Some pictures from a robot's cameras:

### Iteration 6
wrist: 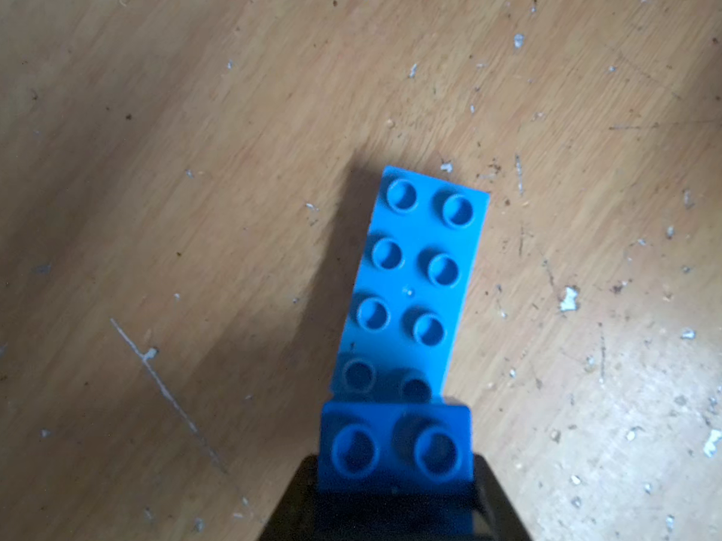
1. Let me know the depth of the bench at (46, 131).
14.1 centimetres
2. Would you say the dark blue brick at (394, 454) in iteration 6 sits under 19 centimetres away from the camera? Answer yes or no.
yes

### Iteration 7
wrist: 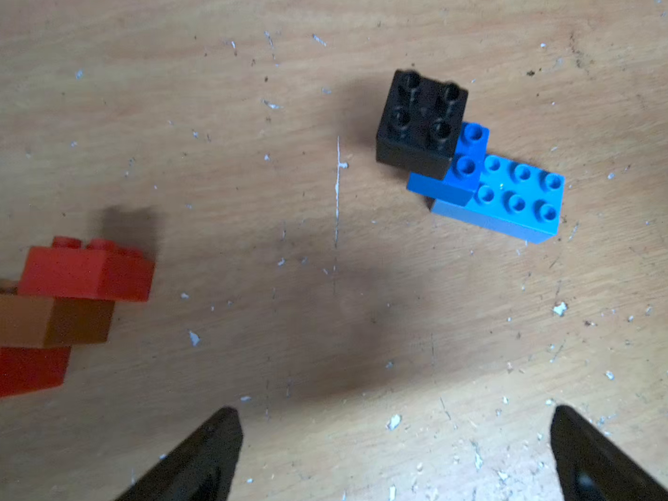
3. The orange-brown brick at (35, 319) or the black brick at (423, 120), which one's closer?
the black brick
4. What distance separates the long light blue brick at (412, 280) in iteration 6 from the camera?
10.5 centimetres
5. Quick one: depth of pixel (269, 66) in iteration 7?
19.5 centimetres
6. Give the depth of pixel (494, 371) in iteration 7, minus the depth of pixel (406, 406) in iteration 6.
7.4 centimetres
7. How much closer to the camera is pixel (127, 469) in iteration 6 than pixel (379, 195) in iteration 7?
3.4 centimetres
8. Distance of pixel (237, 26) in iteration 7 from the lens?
20.2 centimetres
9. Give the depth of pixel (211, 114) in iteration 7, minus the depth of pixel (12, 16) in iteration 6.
5.3 centimetres
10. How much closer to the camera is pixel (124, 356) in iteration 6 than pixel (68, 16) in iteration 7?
7.2 centimetres
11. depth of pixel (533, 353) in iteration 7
15.1 centimetres
